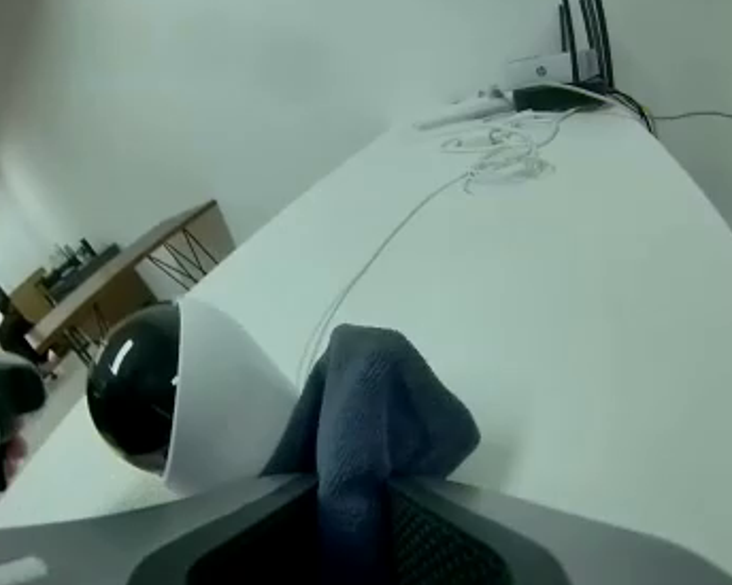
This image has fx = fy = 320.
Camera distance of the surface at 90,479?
Looks like 19.2 cm.
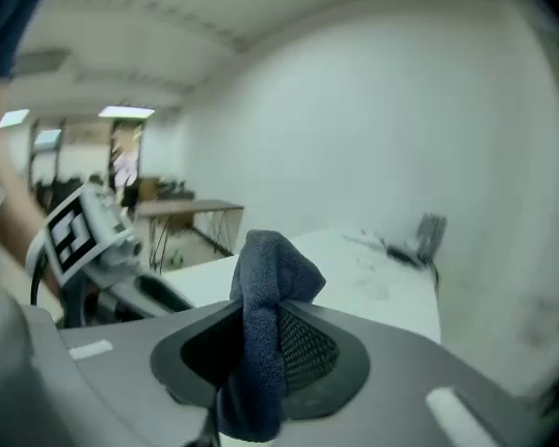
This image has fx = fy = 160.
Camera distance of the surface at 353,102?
Looks like 80.0 cm.
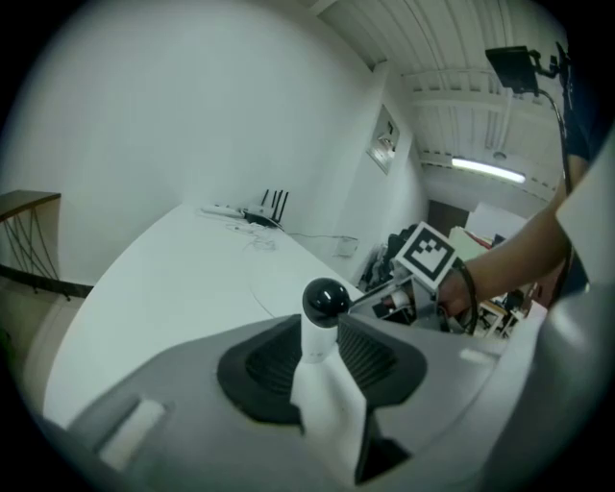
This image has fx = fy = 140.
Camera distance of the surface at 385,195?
Looks like 147.9 cm.
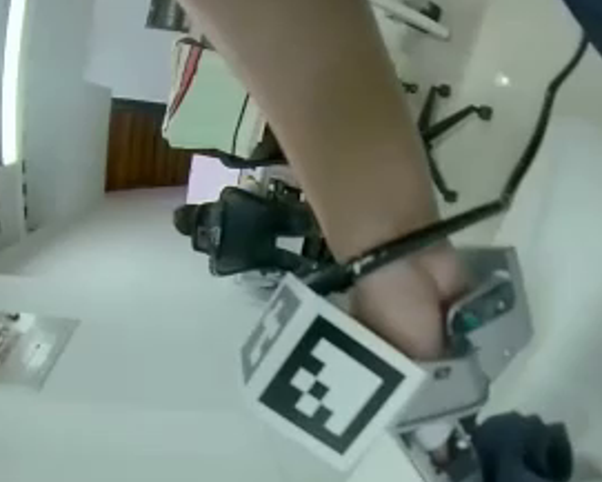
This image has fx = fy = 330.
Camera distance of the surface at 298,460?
Looks like 104.7 cm.
